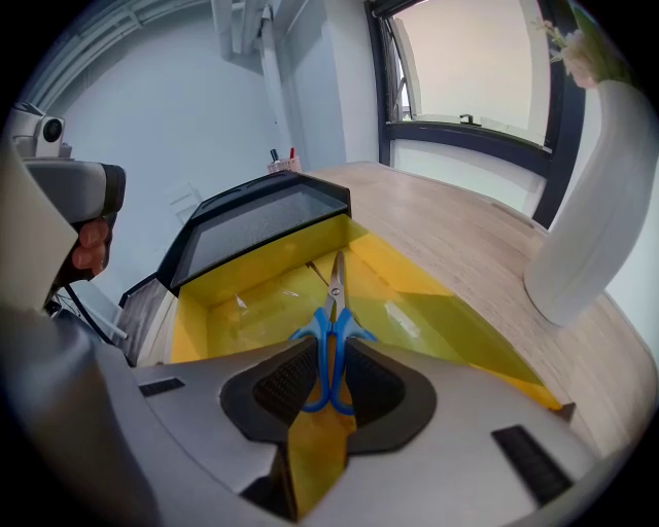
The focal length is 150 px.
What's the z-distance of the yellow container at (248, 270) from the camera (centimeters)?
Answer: 14.6 cm
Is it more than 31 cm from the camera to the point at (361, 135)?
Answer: yes
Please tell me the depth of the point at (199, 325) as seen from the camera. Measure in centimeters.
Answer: 11.8 cm
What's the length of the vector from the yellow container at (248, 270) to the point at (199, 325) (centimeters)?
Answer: 7.5 cm
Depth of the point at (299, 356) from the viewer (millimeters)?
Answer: 82 mm
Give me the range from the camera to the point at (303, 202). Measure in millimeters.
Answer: 191 mm
